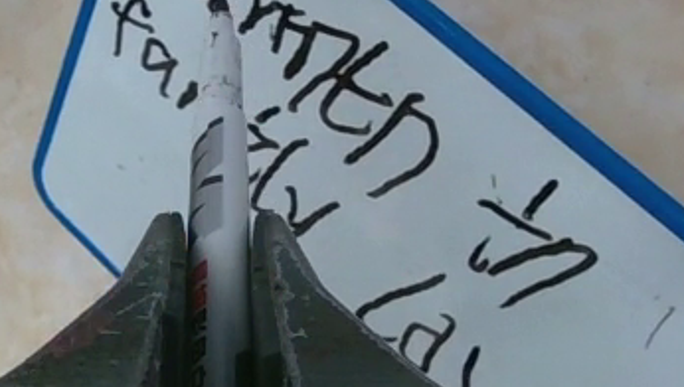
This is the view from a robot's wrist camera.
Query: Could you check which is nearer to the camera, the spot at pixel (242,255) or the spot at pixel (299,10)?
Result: spot at pixel (242,255)
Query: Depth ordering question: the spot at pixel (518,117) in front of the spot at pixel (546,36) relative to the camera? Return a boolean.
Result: true
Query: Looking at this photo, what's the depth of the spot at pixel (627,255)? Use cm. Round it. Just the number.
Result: 24
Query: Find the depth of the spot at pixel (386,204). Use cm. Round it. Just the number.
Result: 28
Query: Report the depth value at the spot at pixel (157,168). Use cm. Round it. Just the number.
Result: 33
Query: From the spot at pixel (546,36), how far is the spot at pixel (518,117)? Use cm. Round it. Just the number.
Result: 19
